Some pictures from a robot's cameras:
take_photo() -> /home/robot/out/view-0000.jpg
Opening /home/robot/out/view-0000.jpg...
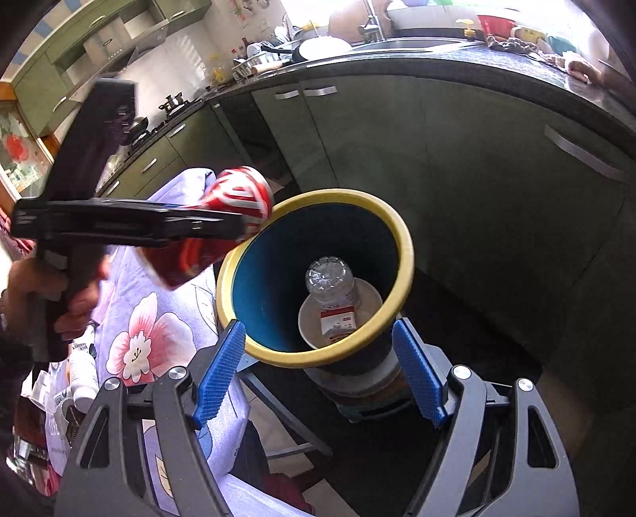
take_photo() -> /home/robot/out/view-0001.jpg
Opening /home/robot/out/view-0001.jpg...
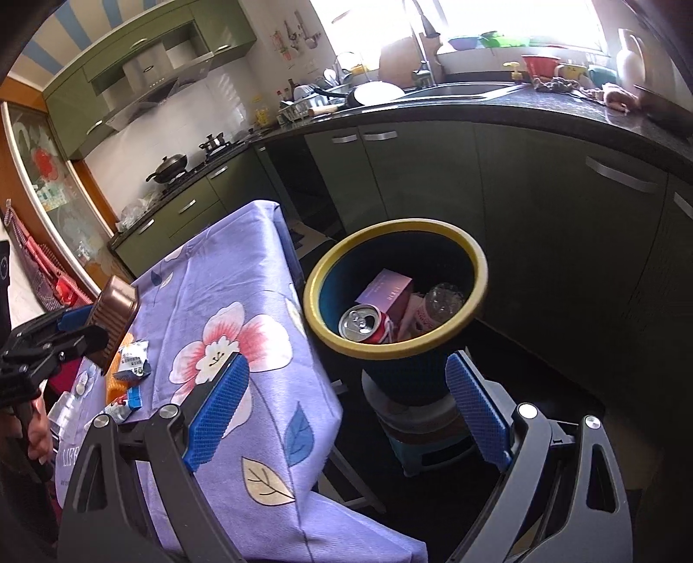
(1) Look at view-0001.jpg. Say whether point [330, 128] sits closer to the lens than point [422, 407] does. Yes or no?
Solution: no
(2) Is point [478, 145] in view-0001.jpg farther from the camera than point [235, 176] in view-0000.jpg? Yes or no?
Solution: yes
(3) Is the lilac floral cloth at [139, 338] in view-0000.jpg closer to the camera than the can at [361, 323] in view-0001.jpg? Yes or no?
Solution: yes
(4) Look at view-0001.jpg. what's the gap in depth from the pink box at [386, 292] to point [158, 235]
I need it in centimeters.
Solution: 115
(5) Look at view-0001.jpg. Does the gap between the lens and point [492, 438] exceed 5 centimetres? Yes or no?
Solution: yes
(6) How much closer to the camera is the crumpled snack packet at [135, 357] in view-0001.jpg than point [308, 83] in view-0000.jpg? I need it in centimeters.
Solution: 28
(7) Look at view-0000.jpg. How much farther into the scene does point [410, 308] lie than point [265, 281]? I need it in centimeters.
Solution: 48
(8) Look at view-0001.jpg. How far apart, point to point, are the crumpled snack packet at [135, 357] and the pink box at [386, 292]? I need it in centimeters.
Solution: 37
